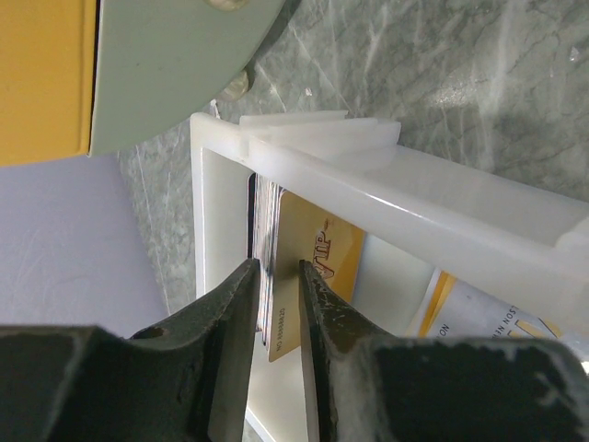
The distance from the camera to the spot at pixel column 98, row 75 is 145 millimetres.
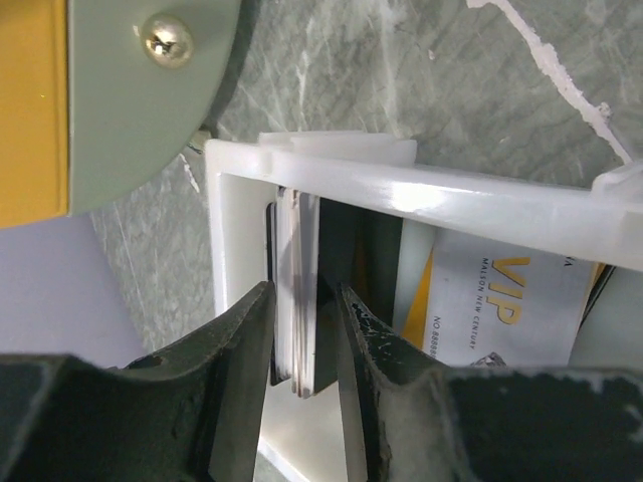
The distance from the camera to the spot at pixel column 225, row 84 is 250 millimetres.
